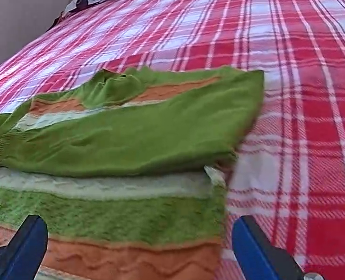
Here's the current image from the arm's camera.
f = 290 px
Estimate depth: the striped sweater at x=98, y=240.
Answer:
approximately 208 mm
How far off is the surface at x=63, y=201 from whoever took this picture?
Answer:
approximately 257 mm
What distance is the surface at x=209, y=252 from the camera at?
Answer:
approximately 174 mm
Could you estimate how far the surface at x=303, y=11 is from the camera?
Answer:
approximately 509 mm
